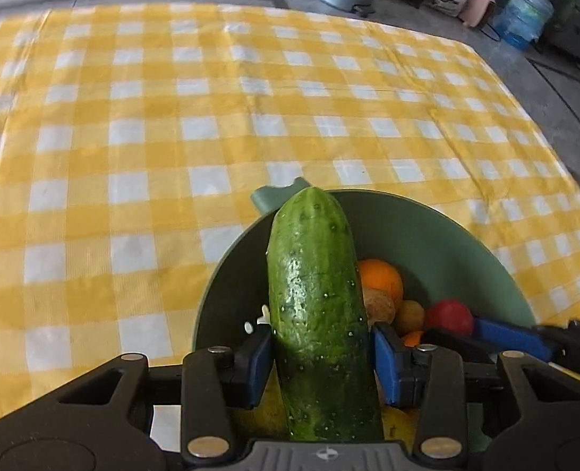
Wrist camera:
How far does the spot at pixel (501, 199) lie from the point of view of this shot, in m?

0.388

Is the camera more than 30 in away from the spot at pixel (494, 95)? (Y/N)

N

